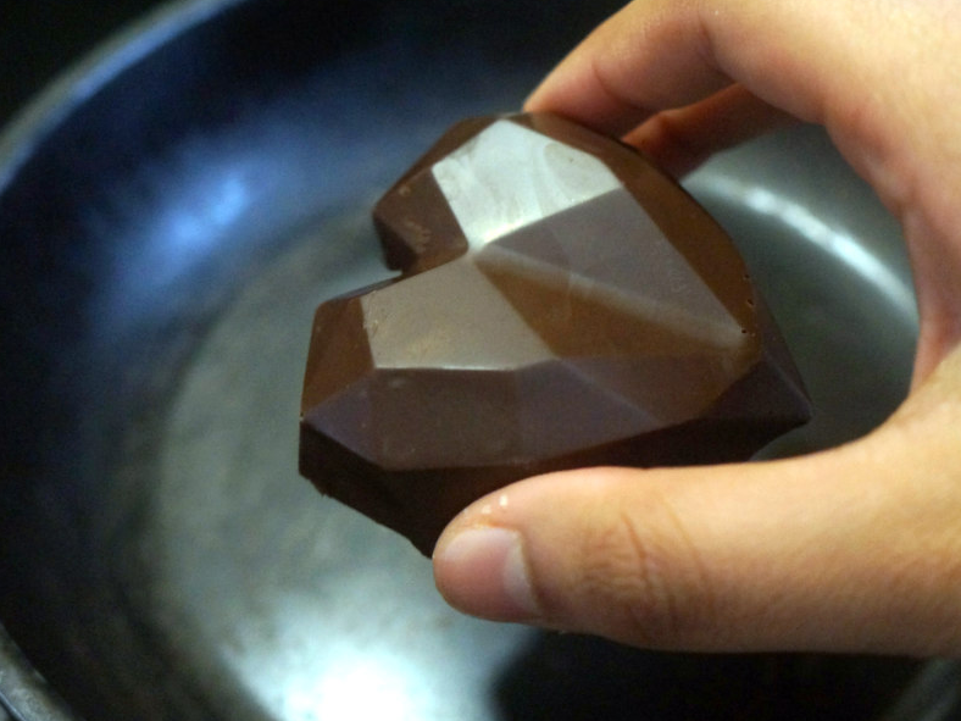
(1) Ignore everything else; how wide is the faceted chocolate at (538, 330)?
Solution: about 6.3 centimeters
(2) what is distance of the faceted chocolate at (538, 330) to the camera
Solution: about 16.7 centimeters
